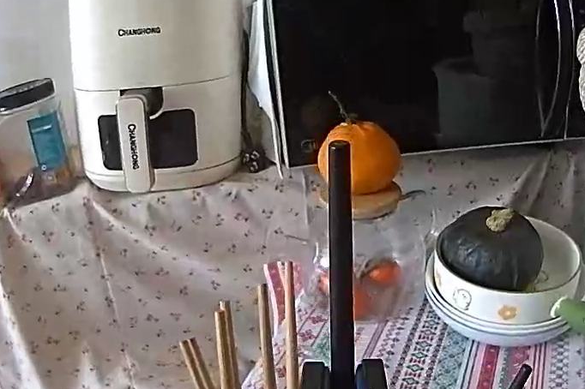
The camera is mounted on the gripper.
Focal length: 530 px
Prompt: Ignoring the half of the frame that the squash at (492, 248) is missing from, which half remains to look at, left or right?
Response: right

Prompt: Looking at a transparency of this image from the side where it reads correctly, is the squash to the right or left?
Response: right

